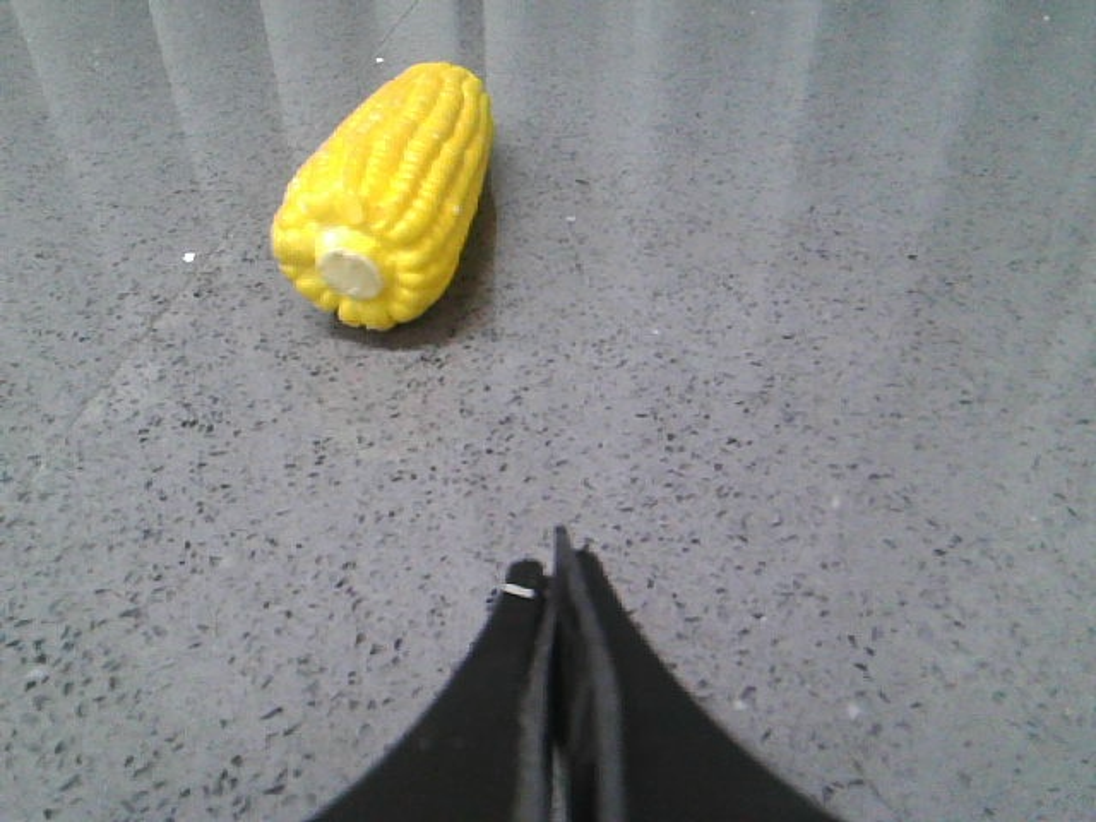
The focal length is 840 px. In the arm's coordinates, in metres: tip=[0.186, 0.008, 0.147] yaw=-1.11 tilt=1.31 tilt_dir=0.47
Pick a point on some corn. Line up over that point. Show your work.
Corn: pixel (389, 189)
Going straight down, the gripper lands at: (572, 781)
Offset right in the image ≈ -0.045 m
Offset up in the image ≈ 0.137 m
Image right, in the arm's axes = (cos(yaw), sin(yaw)) = (cos(-1.11), sin(-1.11)) = (0.445, -0.896)
Image up, in the arm's axes = (-sin(yaw), cos(yaw)) = (0.896, 0.445)
Move = offset right × image right + offset up × image up = -0.045 × (0.445, -0.896) + 0.137 × (0.896, 0.445) = (0.103, 0.101) m
Target = tip + move = (0.186, 0.008) + (0.103, 0.101) = (0.289, 0.109) m
Length of the move = √(0.103² + 0.101²) = 0.144 m
Already lined up (within 0.02 m)? 0.144 ≥ 0.02, so no
